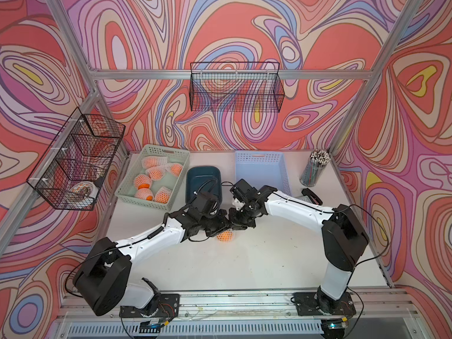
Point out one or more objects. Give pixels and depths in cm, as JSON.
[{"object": "netted orange back right", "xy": [175, 168], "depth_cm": 107.1}, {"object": "item in left wire basket", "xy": [87, 188], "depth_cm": 72.2}, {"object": "netted orange front left", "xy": [145, 194], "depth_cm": 95.6}, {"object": "netted orange left middle", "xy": [141, 179], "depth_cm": 101.0}, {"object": "green plastic basket", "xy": [126, 189], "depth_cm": 102.5}, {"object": "cup of pencils", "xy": [318, 159], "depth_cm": 94.0}]
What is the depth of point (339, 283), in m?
0.58
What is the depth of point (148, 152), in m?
1.17
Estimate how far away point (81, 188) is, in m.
0.74
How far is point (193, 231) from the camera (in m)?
0.62
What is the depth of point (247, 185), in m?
0.72
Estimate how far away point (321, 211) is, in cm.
51.5
